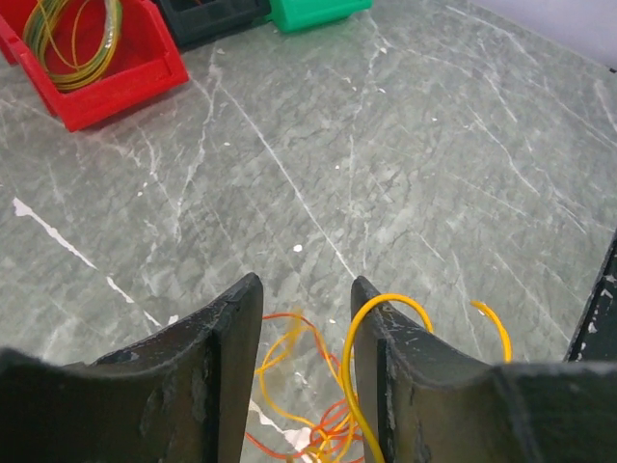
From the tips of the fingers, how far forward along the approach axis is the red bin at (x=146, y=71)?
Approximately 10.7 inches.
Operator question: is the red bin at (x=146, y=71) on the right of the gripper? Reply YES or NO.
NO
